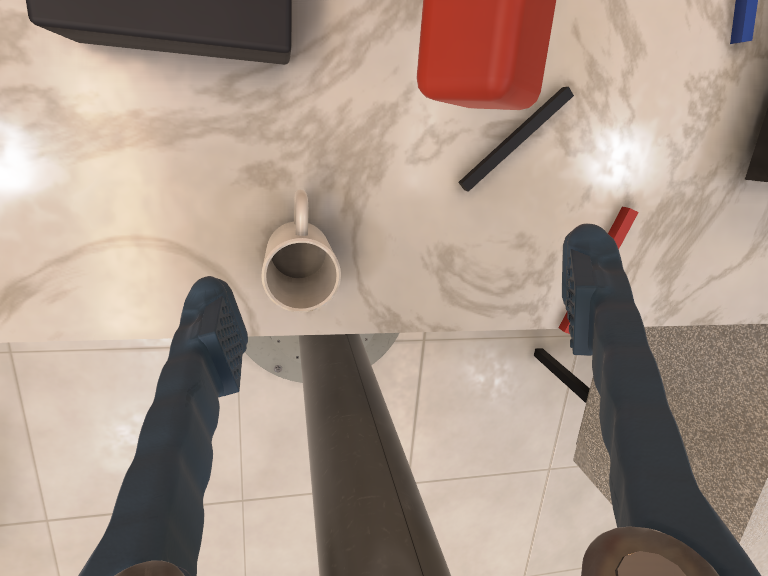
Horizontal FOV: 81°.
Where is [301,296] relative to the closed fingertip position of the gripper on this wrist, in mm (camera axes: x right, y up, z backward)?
(-85, -9, -265)

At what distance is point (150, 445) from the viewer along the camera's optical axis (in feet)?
0.34

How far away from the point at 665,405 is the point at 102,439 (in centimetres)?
165.8

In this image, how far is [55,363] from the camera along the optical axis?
1.29 meters

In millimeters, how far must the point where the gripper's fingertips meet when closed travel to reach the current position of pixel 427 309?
371

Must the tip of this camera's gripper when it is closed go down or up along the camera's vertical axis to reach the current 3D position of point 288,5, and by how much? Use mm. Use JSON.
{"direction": "up", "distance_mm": 214}

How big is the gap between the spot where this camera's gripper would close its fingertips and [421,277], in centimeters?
35.3

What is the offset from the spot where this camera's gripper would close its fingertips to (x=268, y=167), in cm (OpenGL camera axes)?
(-12.0, 12.0, -27.6)

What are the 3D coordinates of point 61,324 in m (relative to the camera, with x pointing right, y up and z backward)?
(-0.329, -0.037, -0.460)

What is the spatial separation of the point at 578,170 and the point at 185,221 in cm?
43.7

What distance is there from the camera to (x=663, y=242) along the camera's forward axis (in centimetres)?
58.4

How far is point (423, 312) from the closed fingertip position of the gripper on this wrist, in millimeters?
371

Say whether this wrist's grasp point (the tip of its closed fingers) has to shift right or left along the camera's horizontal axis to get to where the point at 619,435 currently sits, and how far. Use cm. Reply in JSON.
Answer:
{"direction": "right", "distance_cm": 4.1}

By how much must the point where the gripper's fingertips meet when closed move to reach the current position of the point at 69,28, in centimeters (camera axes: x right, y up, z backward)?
(-22.8, 18.4, -14.4)

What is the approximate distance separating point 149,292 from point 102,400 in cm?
111.9

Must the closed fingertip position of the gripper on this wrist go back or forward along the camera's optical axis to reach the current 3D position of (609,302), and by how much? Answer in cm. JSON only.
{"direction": "back", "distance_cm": 5.1}

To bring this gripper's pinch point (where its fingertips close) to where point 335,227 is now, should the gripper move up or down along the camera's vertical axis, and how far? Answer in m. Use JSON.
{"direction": "up", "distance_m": 0.065}

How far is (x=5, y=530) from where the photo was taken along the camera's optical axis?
4.674 feet

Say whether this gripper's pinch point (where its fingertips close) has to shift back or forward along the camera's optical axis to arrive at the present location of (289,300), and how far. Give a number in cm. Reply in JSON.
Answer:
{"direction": "forward", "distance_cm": 24.8}

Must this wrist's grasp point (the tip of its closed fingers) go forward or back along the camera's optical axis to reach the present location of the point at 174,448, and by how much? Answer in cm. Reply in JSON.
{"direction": "back", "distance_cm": 7.2}
